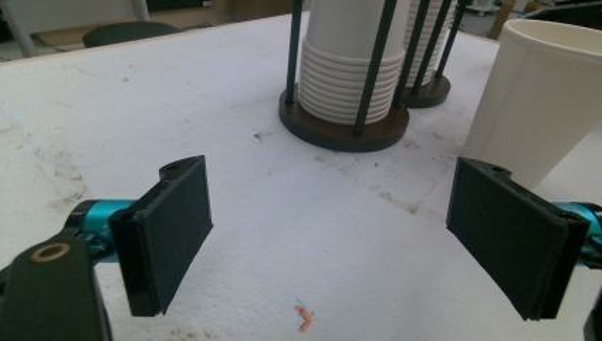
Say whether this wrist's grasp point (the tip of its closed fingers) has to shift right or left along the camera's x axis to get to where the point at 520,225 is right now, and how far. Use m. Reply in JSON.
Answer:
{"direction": "right", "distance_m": 0.043}

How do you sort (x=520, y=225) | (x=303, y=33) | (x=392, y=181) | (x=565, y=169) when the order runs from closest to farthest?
(x=520, y=225) → (x=392, y=181) → (x=565, y=169) → (x=303, y=33)

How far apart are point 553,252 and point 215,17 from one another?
2.830 metres

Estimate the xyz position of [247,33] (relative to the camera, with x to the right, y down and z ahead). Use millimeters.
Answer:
(-76, -195, 436)

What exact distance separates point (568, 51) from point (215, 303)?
0.202 m

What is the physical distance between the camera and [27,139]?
0.671 ft

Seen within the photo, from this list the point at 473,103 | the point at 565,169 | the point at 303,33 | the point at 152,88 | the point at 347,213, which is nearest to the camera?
the point at 347,213

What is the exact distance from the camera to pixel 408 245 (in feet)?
0.533

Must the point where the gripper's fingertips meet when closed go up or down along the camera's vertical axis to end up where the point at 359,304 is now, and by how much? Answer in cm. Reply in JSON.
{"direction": "down", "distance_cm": 5.1}

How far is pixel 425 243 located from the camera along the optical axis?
164 millimetres

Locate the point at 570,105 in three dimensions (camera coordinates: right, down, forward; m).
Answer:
(0.143, -0.035, 0.163)

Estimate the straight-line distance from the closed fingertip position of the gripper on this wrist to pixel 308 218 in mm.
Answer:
61

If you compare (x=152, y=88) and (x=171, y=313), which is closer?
(x=171, y=313)

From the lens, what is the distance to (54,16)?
1448mm

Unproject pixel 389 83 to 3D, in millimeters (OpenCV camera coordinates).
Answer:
(63, -63, 220)

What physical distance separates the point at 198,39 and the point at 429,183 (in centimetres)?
34.2

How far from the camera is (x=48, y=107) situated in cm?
23.9

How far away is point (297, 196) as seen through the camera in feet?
0.602

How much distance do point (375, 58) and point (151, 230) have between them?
0.165m

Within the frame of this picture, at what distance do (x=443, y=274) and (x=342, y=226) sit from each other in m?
0.054

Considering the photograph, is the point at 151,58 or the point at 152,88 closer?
the point at 152,88

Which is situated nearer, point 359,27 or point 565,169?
point 359,27

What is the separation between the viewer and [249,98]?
0.910ft

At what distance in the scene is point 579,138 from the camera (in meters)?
0.178

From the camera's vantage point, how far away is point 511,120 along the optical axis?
0.600 ft

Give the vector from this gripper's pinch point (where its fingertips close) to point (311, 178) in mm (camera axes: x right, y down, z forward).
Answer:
(-3, -3, 84)

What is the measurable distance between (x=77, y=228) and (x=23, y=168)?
15.7 centimetres
